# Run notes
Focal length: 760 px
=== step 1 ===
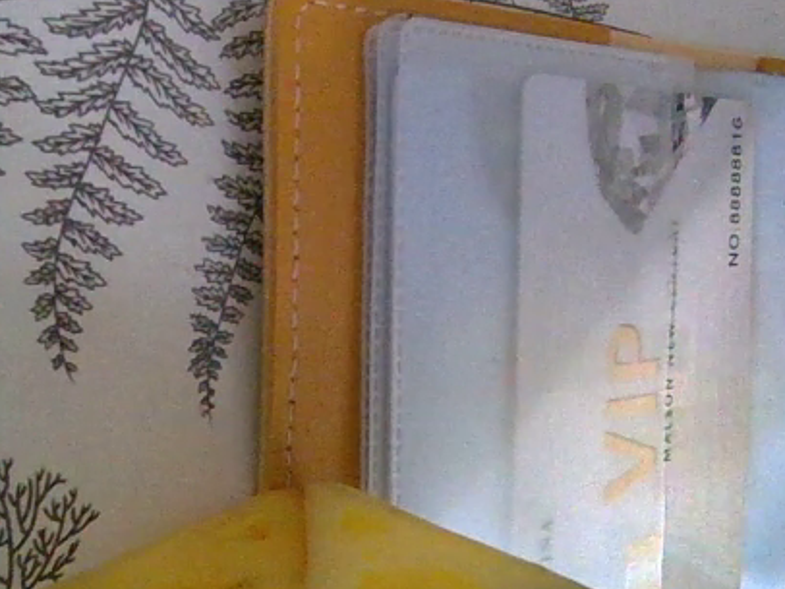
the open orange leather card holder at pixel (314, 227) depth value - 9 centimetres
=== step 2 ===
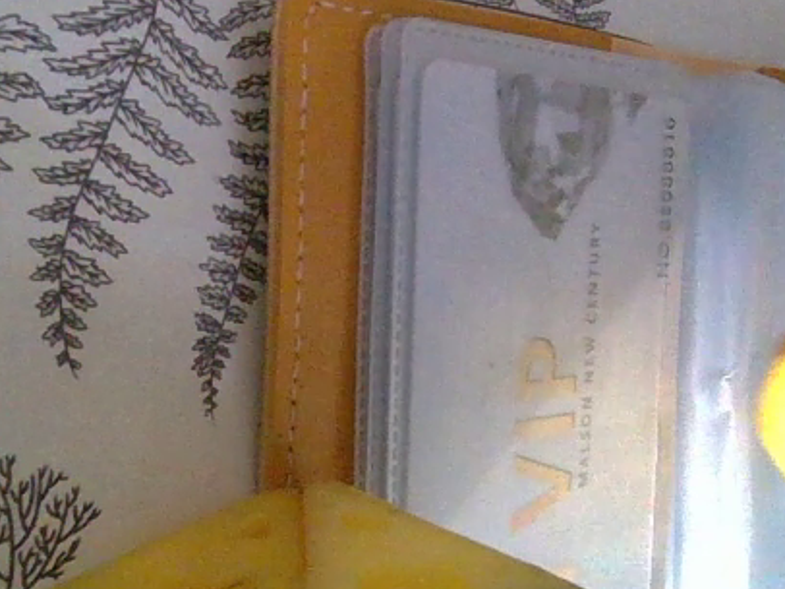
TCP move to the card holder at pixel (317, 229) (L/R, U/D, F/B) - right 0 centimetres, up 3 centimetres, forward 1 centimetre
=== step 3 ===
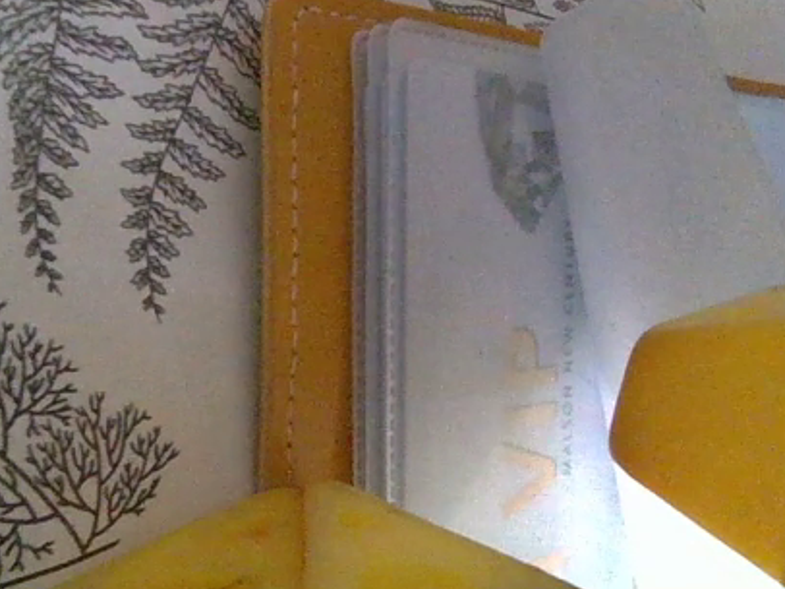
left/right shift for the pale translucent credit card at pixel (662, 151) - right 5 centimetres
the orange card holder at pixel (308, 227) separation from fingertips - 4 centimetres
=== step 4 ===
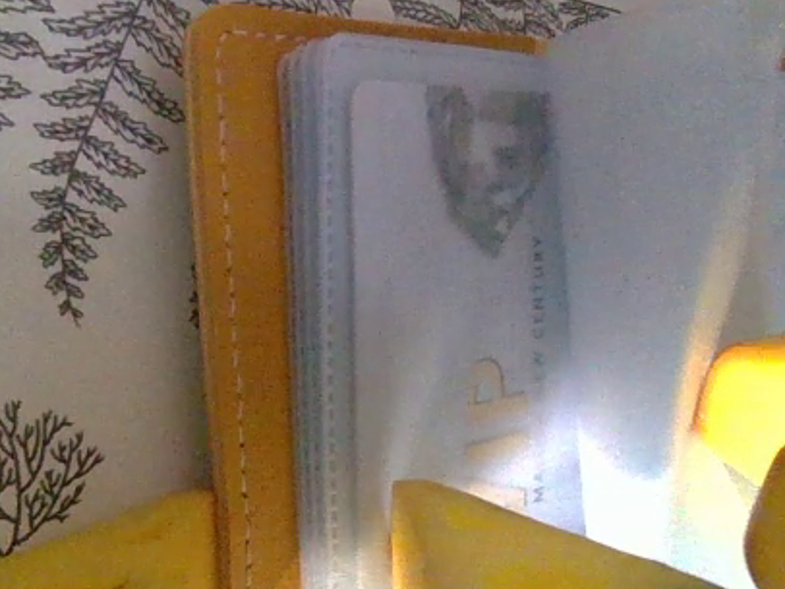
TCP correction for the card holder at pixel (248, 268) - left 1 centimetre, up 3 centimetres
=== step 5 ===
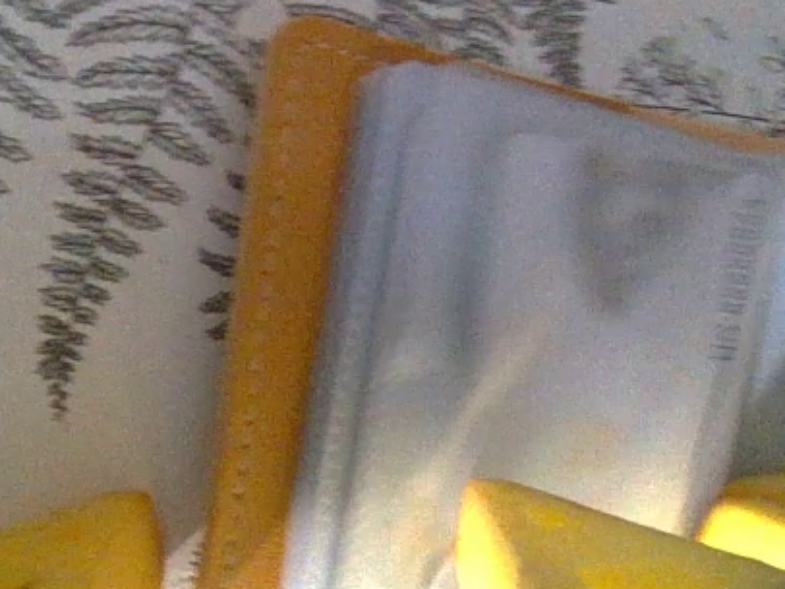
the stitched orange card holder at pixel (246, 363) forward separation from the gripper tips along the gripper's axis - 1 centimetre
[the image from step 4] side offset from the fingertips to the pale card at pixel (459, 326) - right 2 centimetres
